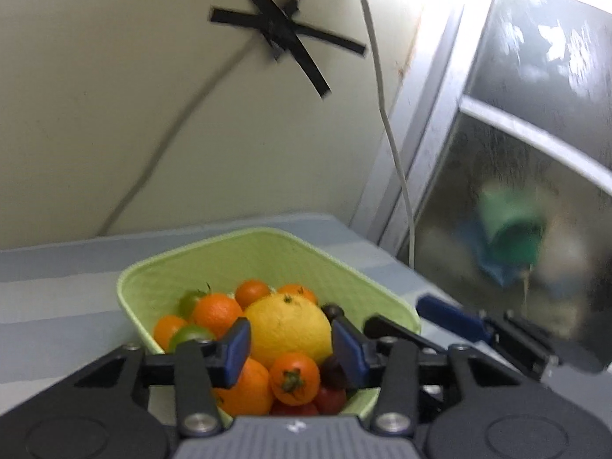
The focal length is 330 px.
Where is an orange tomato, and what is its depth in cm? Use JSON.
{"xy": [294, 374], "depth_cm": 14.9}
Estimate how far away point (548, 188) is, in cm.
35.9
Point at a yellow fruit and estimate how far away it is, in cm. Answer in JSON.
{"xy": [287, 322], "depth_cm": 18.7}
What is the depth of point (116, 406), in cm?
5.8
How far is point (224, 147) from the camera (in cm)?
36.3
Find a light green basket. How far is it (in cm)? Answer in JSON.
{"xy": [150, 289], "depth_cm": 21.4}
